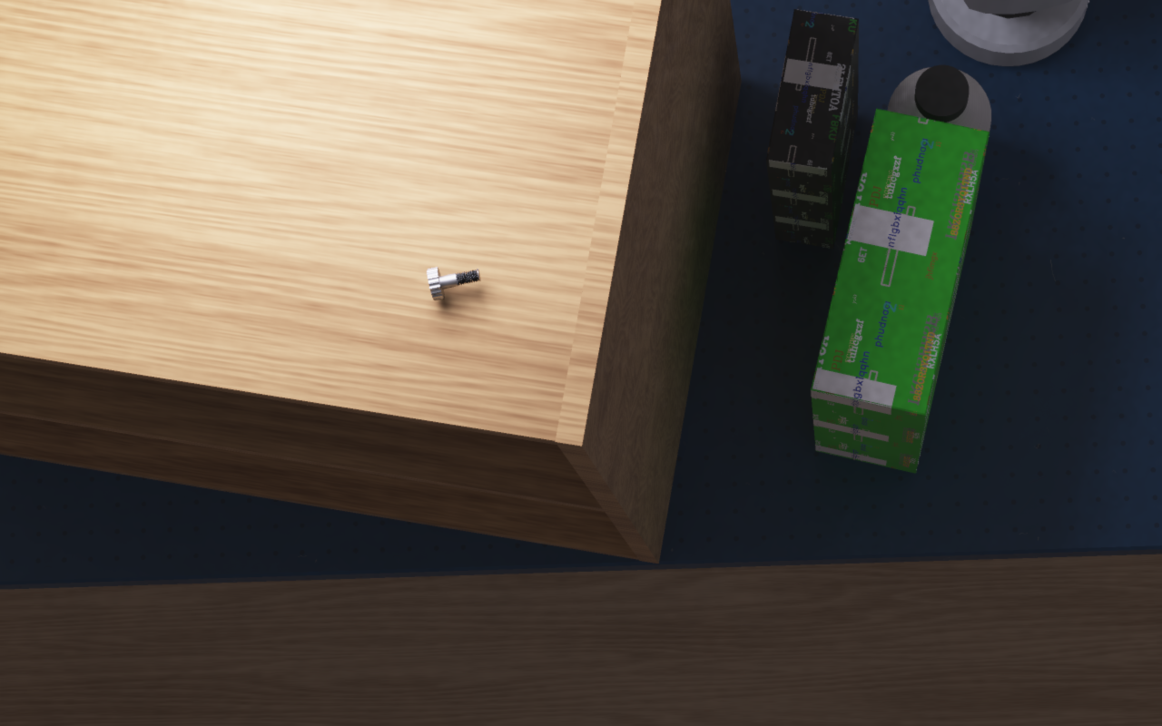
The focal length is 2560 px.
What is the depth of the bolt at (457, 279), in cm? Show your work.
True size ≈ 2.2 cm
Edge pixels: (430, 285), (479, 275)
Size in pixels = √((479 − 430)² + (285 − 275)²) = 50 px
Depth = focal length × true size ÷ size in pixels = 2560 × 2.2 ÷ 50 = 112.6 cm
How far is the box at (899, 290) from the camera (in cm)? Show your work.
True size ≈ 6.3 cm
Edge pixels: (837, 276), (953, 302)
Size in pixels = √((953 − 837)² + (302 − 276)²) = 119 px
Depth = focal length × true size ÷ size in pixels = 2560 × 6.3 ÷ 119 = 135.5 cm
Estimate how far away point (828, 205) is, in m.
1.49
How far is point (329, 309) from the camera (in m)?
1.14
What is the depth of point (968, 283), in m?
1.58
